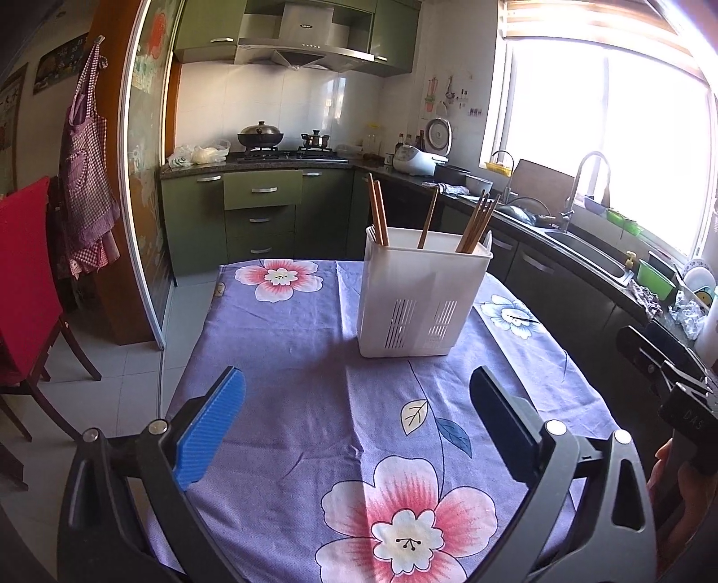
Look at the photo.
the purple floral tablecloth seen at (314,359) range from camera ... 0.341 m
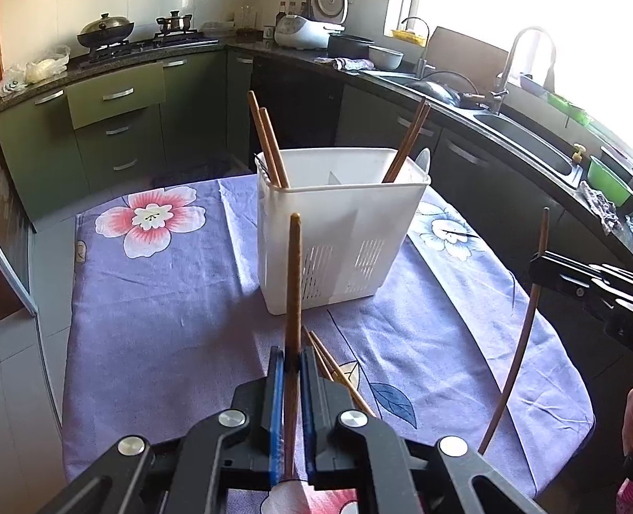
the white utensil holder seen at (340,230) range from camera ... 0.264 m
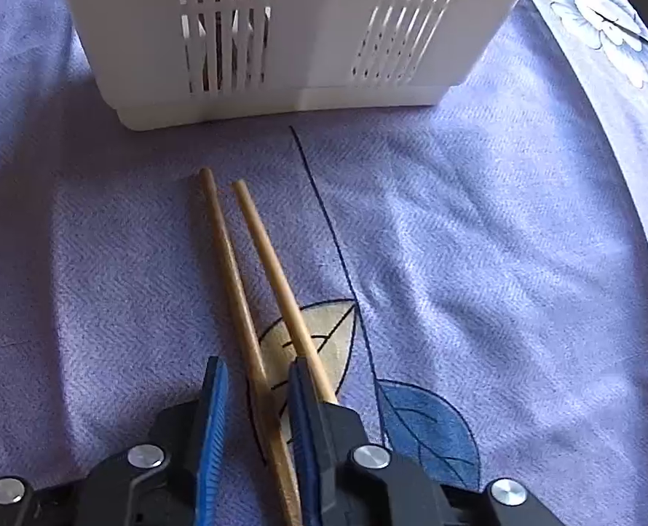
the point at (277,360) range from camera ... 0.133 m
